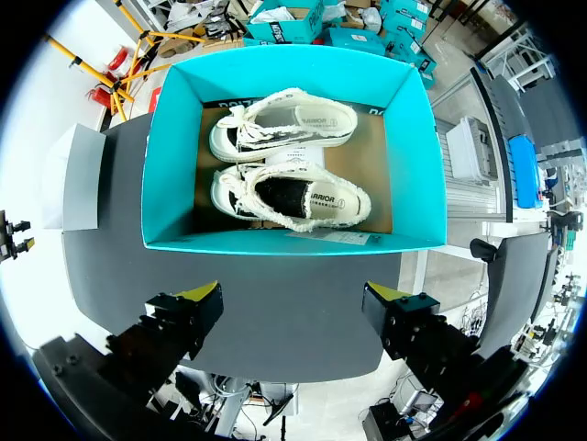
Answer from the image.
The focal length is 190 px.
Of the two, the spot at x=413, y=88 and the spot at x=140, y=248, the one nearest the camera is the spot at x=413, y=88.
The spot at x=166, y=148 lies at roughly 232 mm from the camera.
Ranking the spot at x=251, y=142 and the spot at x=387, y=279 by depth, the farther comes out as the spot at x=387, y=279.
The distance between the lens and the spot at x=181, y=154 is 277 mm.
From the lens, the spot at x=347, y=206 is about 320 mm away.
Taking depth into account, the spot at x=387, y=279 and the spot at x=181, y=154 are 460 mm apart.
